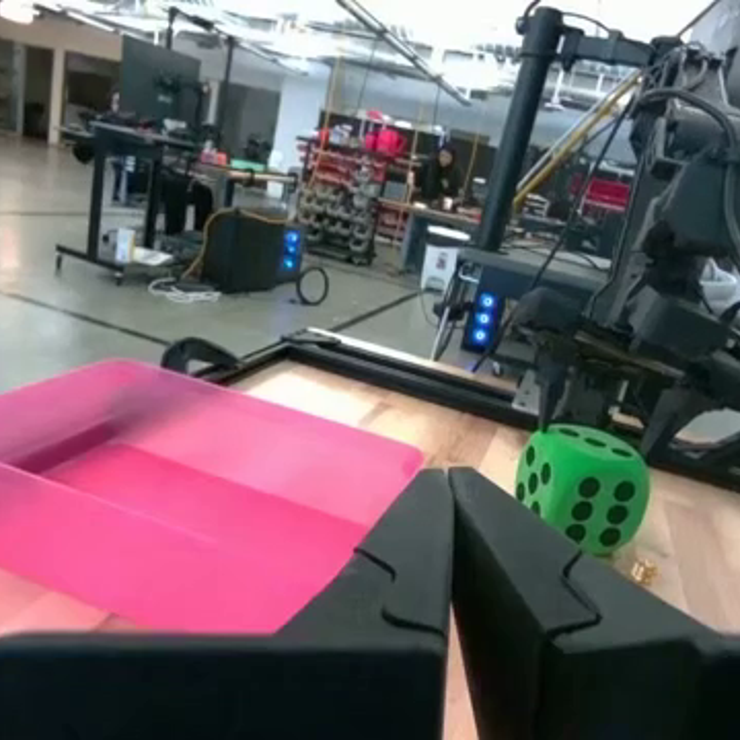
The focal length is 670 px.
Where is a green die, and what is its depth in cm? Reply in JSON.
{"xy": [580, 479], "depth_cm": 47.1}
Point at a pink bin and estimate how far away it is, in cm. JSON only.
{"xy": [169, 496], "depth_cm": 46.2}
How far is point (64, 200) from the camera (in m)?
5.52
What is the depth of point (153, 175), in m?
4.26
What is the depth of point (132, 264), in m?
4.38
